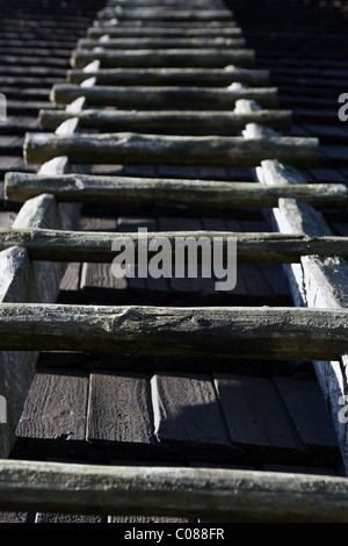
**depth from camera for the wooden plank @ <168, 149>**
5.0 ft

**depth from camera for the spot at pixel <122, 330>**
3.5 ft

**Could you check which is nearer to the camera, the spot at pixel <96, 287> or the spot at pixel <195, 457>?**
the spot at pixel <195, 457>

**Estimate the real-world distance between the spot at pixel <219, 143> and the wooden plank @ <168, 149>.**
0.3 ft

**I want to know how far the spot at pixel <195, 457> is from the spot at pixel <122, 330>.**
0.6 ft

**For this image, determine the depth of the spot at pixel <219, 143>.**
5.0 ft

